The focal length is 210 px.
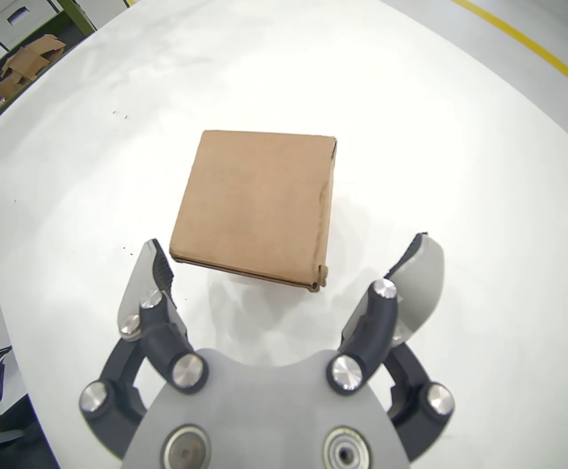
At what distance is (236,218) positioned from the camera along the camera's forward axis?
0.339 ft

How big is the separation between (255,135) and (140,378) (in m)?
0.219

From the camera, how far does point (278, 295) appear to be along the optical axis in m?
0.175

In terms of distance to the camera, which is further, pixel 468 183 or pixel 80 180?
pixel 80 180

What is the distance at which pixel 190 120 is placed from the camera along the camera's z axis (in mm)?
231

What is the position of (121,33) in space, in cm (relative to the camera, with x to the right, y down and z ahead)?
(-22.8, -28.4, 28.9)

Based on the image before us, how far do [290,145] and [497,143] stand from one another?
21.7cm

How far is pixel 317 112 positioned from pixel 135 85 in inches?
9.11

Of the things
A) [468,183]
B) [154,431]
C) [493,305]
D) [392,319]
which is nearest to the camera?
[154,431]

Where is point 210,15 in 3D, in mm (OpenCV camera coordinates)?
(-89, -287, 273)

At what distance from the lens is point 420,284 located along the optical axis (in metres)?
0.078

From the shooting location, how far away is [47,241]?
0.220 metres

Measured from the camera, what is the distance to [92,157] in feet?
0.780

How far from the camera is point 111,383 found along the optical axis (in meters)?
0.063

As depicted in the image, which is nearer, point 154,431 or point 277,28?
point 154,431

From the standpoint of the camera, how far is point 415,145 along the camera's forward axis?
0.190 meters

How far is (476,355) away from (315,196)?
181 millimetres

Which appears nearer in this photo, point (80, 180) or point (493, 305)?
point (493, 305)

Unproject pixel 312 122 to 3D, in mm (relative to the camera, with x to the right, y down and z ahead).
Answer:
(37, -102, 211)

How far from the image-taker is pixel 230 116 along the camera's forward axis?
22.6cm

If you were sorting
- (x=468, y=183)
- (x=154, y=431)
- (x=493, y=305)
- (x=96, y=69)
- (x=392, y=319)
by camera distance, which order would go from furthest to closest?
(x=96, y=69)
(x=468, y=183)
(x=493, y=305)
(x=392, y=319)
(x=154, y=431)

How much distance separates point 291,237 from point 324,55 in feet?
0.795

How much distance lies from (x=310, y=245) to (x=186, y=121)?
0.710ft
